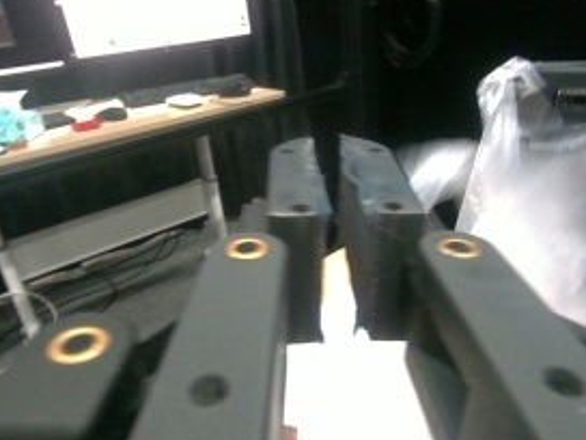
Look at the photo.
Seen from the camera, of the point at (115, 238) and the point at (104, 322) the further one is the point at (115, 238).
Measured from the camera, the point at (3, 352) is 5.2 feet away.
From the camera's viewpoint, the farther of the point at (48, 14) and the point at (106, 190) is the point at (106, 190).
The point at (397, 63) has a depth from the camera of 4.8 feet.
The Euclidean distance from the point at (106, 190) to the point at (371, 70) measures 3.9 feet.
